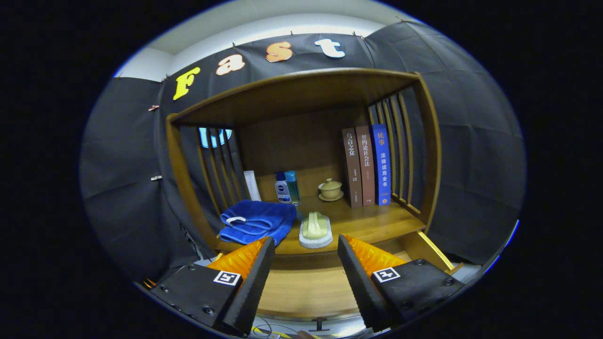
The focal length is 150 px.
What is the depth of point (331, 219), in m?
0.40
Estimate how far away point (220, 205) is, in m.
0.39
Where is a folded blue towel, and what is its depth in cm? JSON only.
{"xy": [259, 223], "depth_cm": 34.1}
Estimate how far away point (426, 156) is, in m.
0.24
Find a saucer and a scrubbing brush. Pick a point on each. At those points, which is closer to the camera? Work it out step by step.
Saucer: at (331, 198), depth ≈ 51.0 cm
Scrubbing brush: at (316, 229), depth ≈ 30.3 cm
Depths: 30.3 < 51.0
Answer: scrubbing brush
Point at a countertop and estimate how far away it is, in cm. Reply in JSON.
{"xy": [372, 221], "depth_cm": 34.7}
